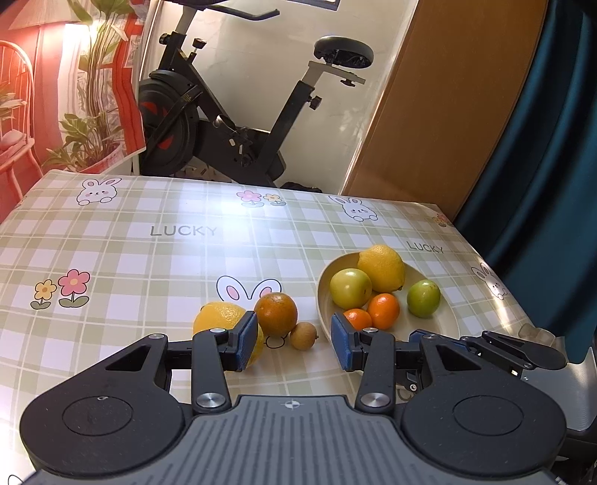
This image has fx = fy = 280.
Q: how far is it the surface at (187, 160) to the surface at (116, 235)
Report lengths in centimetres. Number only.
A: 91.9
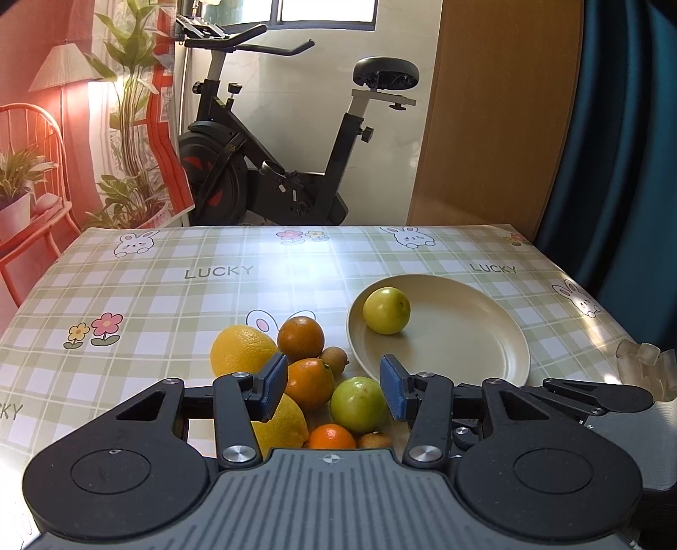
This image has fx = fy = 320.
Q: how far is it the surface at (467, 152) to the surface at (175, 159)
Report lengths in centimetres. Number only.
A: 100.9
